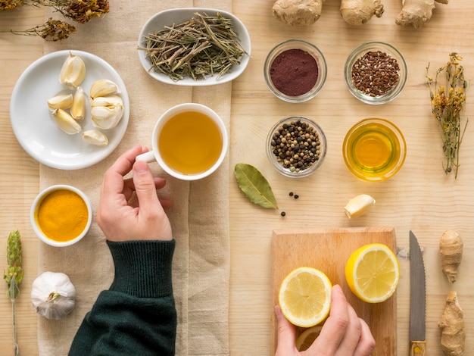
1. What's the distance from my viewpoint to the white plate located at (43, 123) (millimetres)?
858 mm
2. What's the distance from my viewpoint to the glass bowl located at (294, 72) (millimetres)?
866 mm
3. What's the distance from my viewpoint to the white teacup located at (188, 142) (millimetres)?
837 mm
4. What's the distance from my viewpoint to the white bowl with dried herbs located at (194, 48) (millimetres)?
851 mm
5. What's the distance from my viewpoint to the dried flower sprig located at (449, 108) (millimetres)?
876 mm
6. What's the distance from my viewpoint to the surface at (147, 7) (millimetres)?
868 mm
